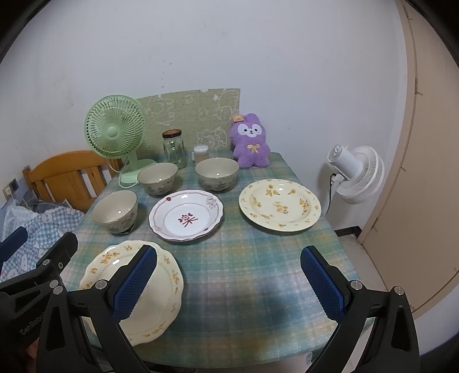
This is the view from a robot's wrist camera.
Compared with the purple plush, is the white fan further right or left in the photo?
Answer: right
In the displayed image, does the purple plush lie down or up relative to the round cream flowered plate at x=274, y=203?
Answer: up
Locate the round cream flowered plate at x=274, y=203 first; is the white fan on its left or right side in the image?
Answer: right
